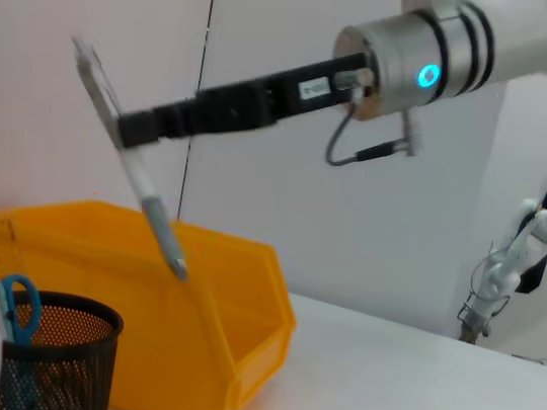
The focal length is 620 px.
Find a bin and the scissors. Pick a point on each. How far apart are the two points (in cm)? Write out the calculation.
Bin: at (205, 339), depth ≈ 40.6 cm
Scissors: at (20, 334), depth ≈ 34.6 cm
Difference across the image ≈ 9.6 cm
Depth difference = 40.6 - 34.6 = 6.0 cm
Distance = √(difference across the image² + depth difference²) = √(9.6² + 6.0²) = 11.3 cm
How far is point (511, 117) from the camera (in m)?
2.330
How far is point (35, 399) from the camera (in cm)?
30.2
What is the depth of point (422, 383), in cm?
61.0
